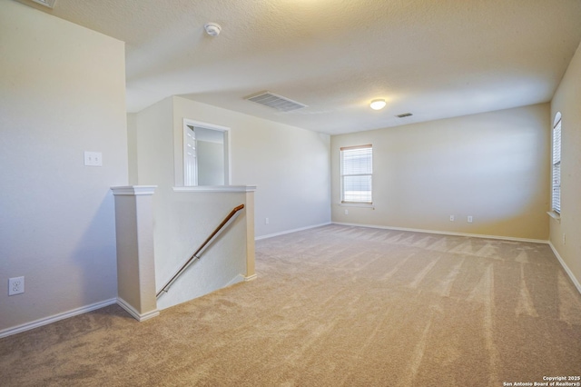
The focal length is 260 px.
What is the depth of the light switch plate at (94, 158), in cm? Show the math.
Opposite edges: (84, 158), (102, 158)
Actual span: about 16.1 cm
Span in pixels = 102 - 84 = 18 px
Depth = focal length * actual span / span in pixels = 260 * 16.1 / 18 = 232.6 cm
